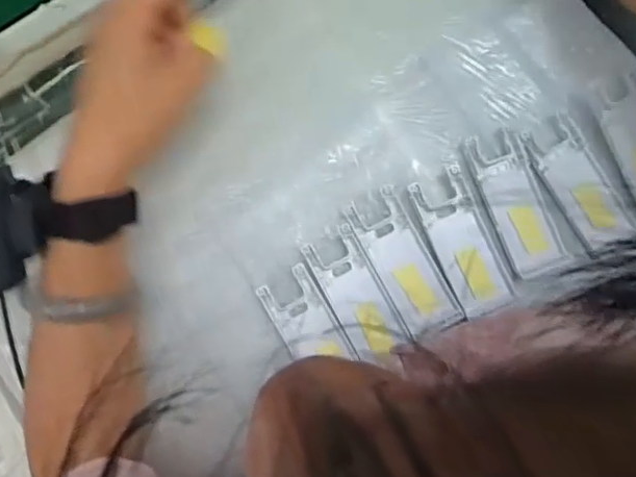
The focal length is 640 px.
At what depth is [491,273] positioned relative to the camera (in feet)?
1.493

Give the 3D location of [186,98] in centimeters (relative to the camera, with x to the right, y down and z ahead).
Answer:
(-8.0, -8.6, 39.0)

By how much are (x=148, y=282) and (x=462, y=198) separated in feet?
0.762

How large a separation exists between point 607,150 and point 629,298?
0.346 feet

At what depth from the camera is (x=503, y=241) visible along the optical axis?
0.458 meters

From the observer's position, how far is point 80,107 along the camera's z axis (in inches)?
14.39

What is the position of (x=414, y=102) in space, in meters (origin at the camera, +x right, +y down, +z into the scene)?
(0.071, -0.099, 0.473)

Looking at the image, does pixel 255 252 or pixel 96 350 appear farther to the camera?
pixel 255 252

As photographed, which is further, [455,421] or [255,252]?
[255,252]

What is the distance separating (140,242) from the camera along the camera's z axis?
0.461 metres

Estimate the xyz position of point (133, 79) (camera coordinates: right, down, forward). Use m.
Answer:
(-0.106, -0.092, 0.368)

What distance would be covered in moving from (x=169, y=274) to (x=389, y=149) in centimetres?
18.2

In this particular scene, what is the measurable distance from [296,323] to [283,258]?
47 mm

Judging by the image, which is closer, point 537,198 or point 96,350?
point 96,350

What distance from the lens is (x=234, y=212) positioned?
47.0 centimetres

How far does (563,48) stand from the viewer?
1.535ft

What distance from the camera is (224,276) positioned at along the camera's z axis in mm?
462

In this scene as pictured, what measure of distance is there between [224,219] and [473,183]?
18.1cm

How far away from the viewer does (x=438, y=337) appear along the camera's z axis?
0.401 m

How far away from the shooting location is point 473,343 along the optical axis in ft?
1.290

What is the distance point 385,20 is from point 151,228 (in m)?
0.229
